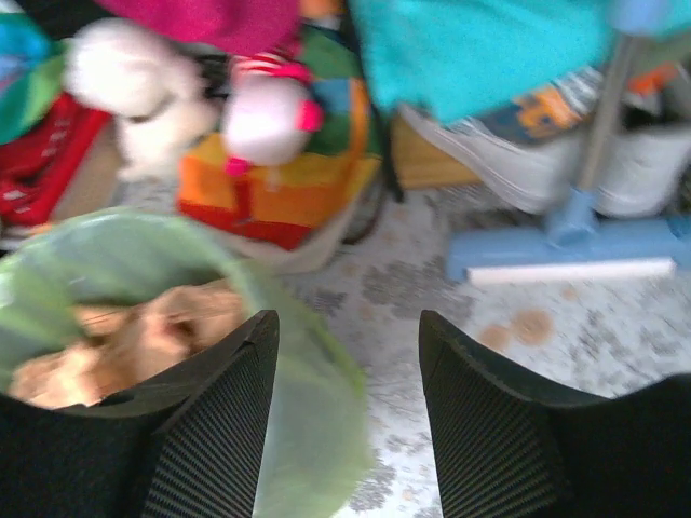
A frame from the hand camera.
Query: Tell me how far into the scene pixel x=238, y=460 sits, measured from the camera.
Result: Roughly 9.5 cm.
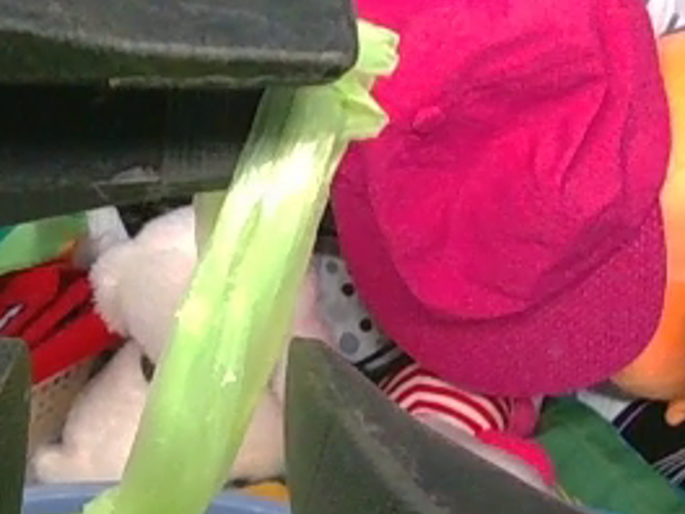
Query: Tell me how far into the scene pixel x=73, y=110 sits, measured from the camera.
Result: Roughly 16.9 cm.
